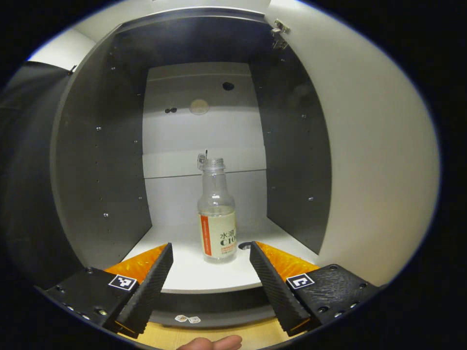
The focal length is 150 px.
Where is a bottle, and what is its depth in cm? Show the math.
Pixel: (217, 204)
Opposite edges: (197, 207), (234, 205)
Size in the image = √((234 - 197)² + (207 - 205)²) = 37 px
True size ≈ 5.9 cm
Depth = focal length × true size / size in the image = 150 × 5.9 / 37 = 23.9 cm
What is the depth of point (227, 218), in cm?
23.3
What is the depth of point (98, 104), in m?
0.183
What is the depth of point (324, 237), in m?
0.184
